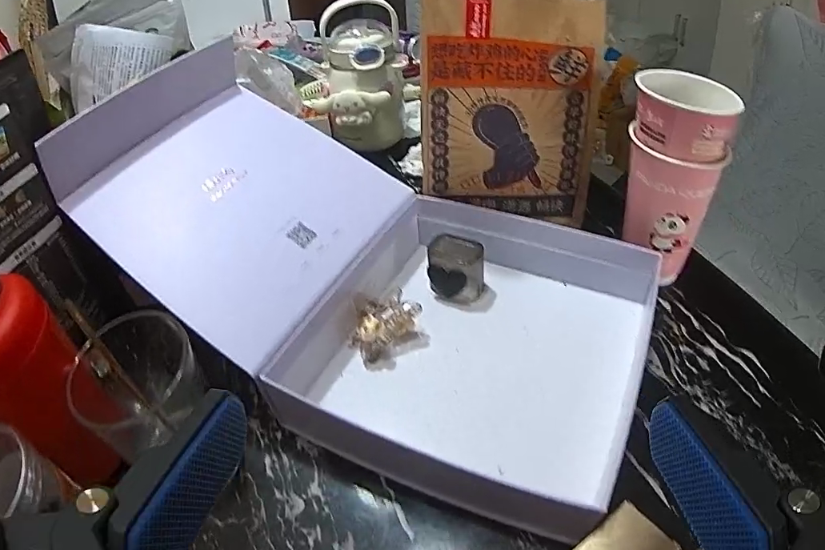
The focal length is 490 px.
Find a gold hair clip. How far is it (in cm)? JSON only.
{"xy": [386, 332], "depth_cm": 35.9}
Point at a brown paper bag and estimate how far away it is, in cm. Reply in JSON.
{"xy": [510, 110], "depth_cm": 39.6}
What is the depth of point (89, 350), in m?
0.244
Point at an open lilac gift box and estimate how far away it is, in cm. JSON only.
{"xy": [525, 431], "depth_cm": 31.2}
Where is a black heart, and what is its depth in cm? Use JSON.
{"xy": [455, 280], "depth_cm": 39.6}
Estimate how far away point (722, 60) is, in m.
1.481
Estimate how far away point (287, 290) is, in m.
0.331
